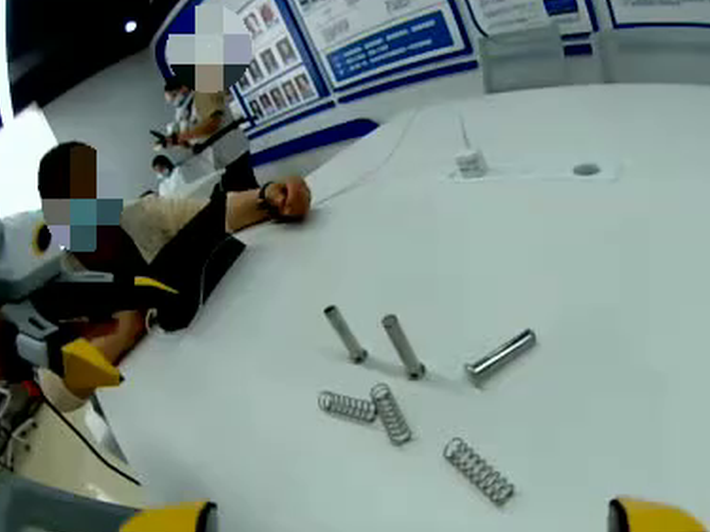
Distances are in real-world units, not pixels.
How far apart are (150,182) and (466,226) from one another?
4624mm

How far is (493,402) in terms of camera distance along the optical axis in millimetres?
244

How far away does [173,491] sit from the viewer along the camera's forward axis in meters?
0.303

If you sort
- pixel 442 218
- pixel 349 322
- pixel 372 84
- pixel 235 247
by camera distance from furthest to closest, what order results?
pixel 372 84
pixel 235 247
pixel 442 218
pixel 349 322

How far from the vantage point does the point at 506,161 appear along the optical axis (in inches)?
22.48

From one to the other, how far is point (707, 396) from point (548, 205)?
29.7 cm

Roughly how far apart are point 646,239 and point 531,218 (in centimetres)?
13.5

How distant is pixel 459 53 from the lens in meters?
2.077

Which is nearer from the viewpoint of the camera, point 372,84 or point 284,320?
point 284,320

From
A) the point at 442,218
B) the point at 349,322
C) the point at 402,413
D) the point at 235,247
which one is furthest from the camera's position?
the point at 235,247

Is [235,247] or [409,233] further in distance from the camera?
[235,247]

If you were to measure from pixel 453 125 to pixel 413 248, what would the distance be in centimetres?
52.1

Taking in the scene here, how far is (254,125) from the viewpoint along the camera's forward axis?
371.7cm

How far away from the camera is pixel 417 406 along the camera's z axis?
0.894ft

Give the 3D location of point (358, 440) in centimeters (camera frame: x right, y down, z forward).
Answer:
(0.0, 12.6, 27.0)

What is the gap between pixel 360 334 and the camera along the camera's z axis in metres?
0.372

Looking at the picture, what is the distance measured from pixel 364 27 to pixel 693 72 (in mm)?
2163

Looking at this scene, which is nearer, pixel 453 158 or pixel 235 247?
pixel 453 158

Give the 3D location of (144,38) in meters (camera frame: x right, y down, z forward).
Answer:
(-2.667, -2.851, 3.834)

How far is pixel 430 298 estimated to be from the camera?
370mm

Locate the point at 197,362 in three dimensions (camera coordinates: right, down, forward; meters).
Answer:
(-0.205, 0.116, 0.474)

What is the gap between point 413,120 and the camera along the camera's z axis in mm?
1069

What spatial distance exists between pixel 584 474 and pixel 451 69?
244.4cm
